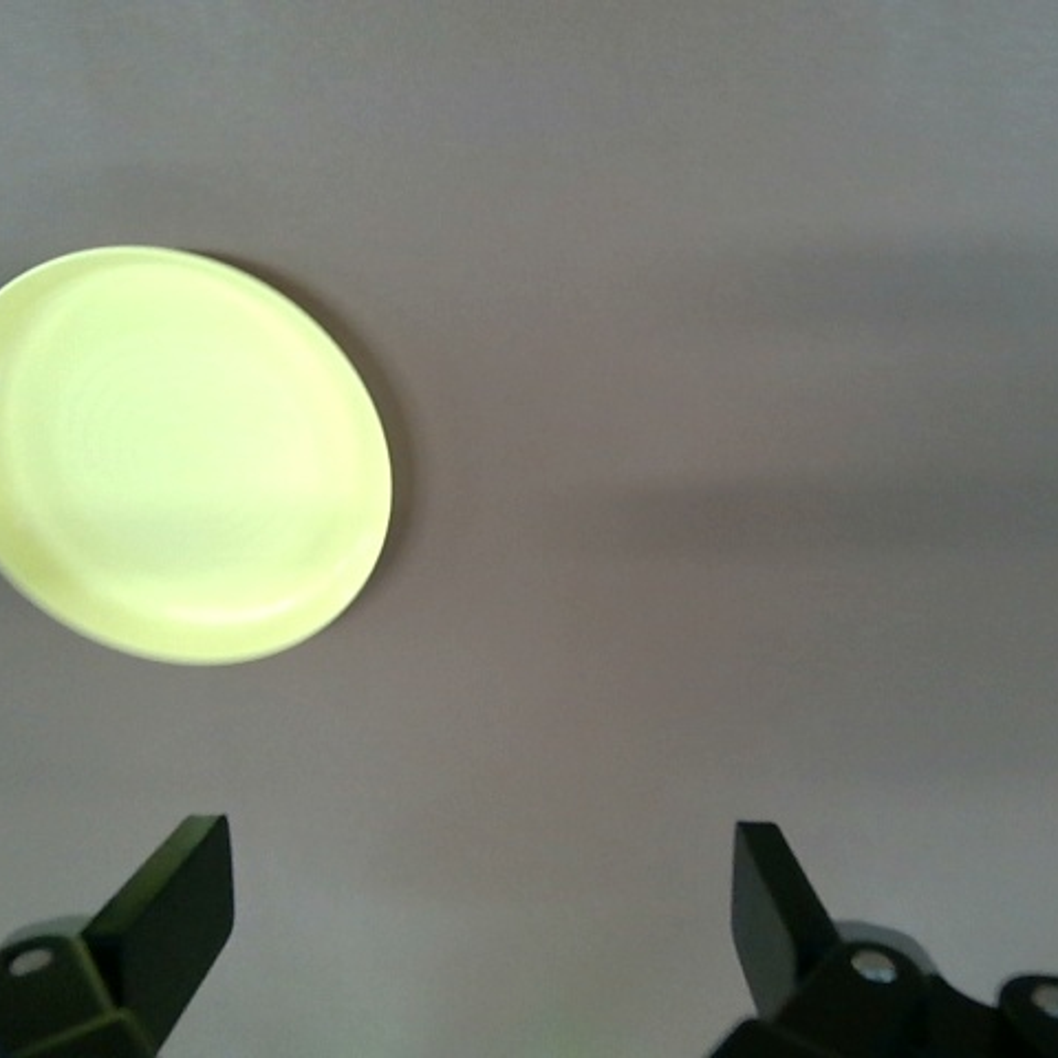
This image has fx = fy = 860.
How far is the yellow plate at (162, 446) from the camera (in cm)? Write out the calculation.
Real size ~ 18.8 cm
Opposite edges: (0, 290), (330, 620)
Size in pixels = sqrt((330 - 0)**2 + (620 - 290)**2) = 467 px
Distance from the camera = focal length * real size / size in pixels = 860 * 18.8 / 467 = 34.6 cm
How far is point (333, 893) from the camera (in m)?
0.48
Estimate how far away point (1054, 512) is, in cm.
39.1
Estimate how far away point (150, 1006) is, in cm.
11.9
